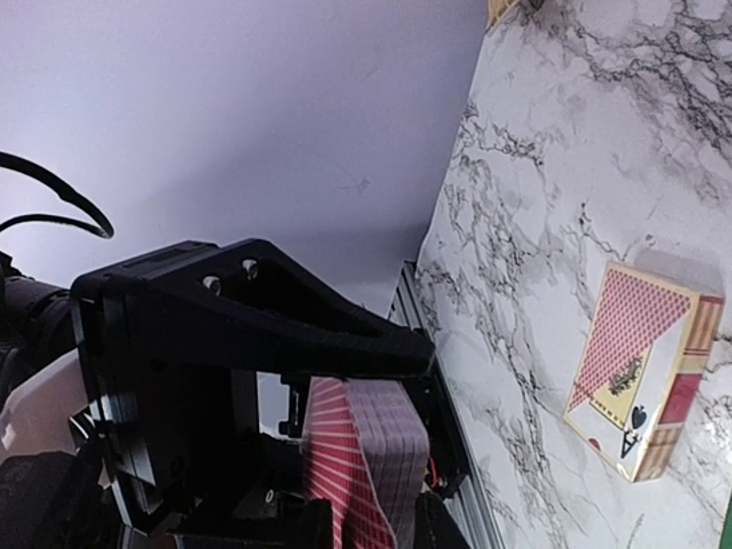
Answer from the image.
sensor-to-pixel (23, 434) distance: 96 mm
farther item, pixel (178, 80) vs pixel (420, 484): pixel (178, 80)
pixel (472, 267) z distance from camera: 417 mm
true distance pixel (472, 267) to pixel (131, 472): 346 mm
